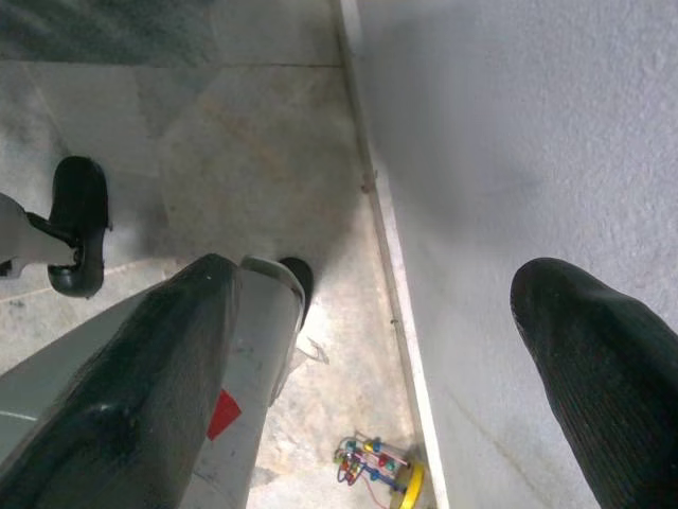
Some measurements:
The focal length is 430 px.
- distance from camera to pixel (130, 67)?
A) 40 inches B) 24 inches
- B)
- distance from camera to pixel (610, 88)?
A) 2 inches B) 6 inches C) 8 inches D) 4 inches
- B)
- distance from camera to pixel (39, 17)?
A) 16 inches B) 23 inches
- B)
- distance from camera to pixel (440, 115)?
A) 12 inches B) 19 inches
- A)
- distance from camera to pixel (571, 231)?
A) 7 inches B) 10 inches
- A)
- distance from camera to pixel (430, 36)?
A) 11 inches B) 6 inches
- A)
